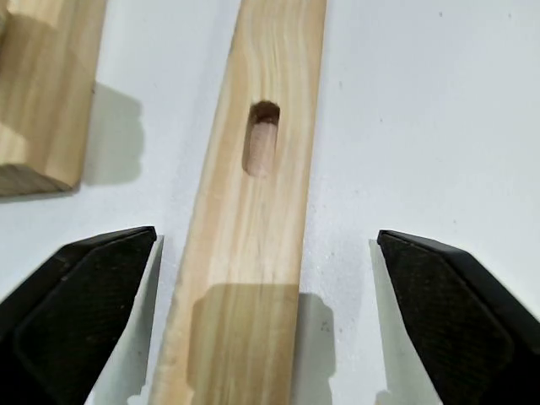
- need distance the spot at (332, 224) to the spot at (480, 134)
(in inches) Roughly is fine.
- 3 in.
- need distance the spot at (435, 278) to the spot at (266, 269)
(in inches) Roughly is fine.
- 2 in.
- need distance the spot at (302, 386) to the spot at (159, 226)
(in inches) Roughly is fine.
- 3 in.
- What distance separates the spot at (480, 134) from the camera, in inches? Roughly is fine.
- 5 in.
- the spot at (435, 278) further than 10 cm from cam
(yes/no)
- No.
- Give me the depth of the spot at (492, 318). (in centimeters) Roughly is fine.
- 5 cm.
